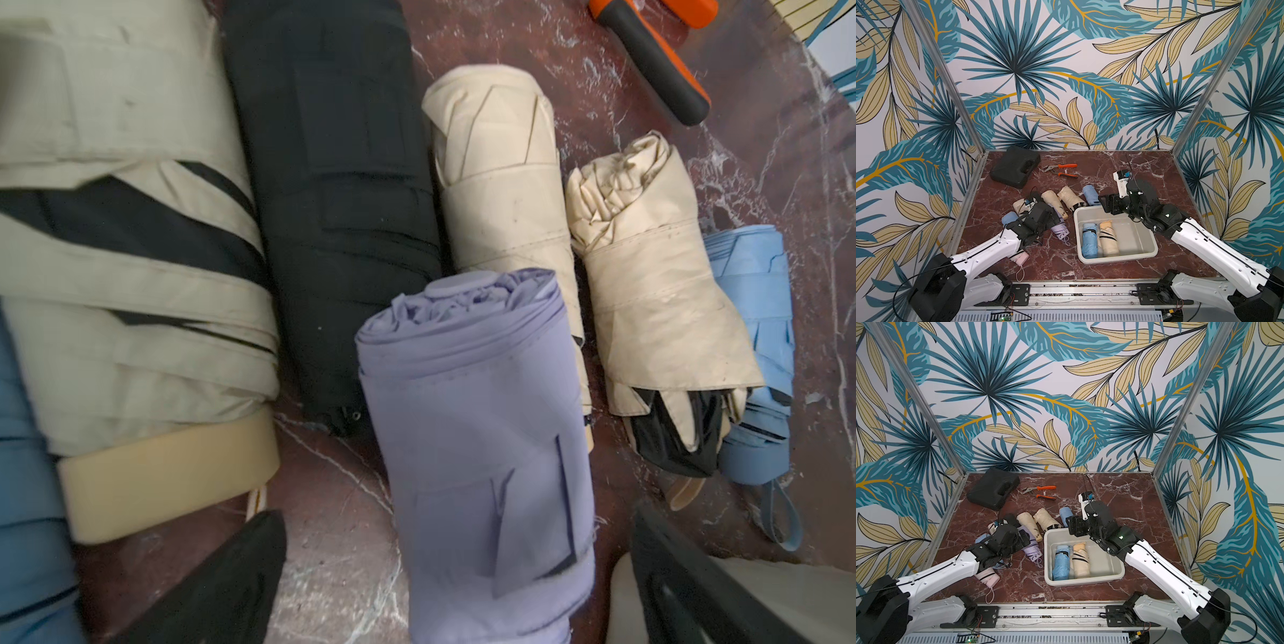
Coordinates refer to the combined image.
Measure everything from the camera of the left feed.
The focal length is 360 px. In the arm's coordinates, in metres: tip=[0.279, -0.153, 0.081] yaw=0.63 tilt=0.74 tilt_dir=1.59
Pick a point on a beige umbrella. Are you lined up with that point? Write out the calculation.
Beige umbrella: at (502, 184)
Spot straight below the gripper: (450, 521)
Offset right in the picture: about 0.032 m
Offset up in the picture: about 0.104 m
Picture right, in the arm's axes = (cos(yaw), sin(yaw)) = (cos(0.63), sin(0.63)) = (0.808, 0.589)
Picture up, in the arm's axes = (-sin(yaw), cos(yaw)) = (-0.589, 0.808)
Move = offset right * picture right + offset up * picture up = 0.032 * (0.808, 0.589) + 0.104 * (-0.589, 0.808) = (-0.035, 0.103) m
Goal = tip + move = (0.279, -0.153) + (-0.035, 0.103) = (0.244, -0.050) m
Length of the move = sqrt((-0.035)^2 + 0.103^2) = 0.109 m
Lined up (within 0.02 m)? 0.109 >= 0.02, so no
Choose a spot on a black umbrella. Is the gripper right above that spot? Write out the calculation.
Black umbrella: at (331, 195)
Spot straight below the gripper: (450, 521)
Offset right in the picture: about -0.030 m
Offset up in the picture: about 0.090 m
Picture right, in the arm's axes = (cos(yaw), sin(yaw)) = (cos(0.63), sin(0.63)) = (0.808, 0.589)
Picture up, in the arm's axes = (-sin(yaw), cos(yaw)) = (-0.589, 0.808)
Move = offset right * picture right + offset up * picture up = -0.030 * (0.808, 0.589) + 0.090 * (-0.589, 0.808) = (-0.077, 0.055) m
Goal = tip + move = (0.279, -0.153) + (-0.077, 0.055) = (0.202, -0.098) m
Length of the move = sqrt((-0.077)^2 + 0.055^2) = 0.095 m
Lined up (within 0.02 m)? 0.095 >= 0.02, so no
